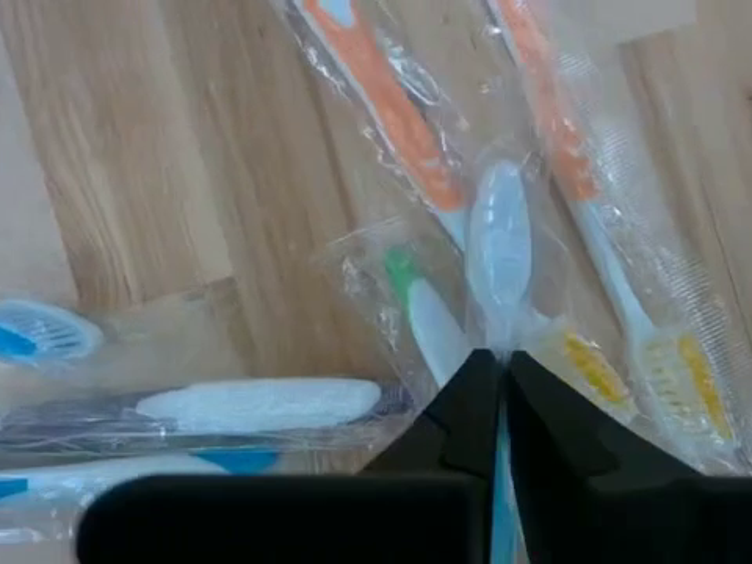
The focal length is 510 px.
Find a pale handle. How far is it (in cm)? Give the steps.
Pixel: (497, 320)
Opposite edges: (467, 258), (531, 258)
Span in pixels = 531 - 467 = 64 px
Real span ~ 1.6 cm
Distance = focal length * real span / span in pixels = 510 * 1.6 / 64 = 12.8 cm
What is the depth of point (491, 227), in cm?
12.6
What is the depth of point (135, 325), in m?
0.135
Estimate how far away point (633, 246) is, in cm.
12.5
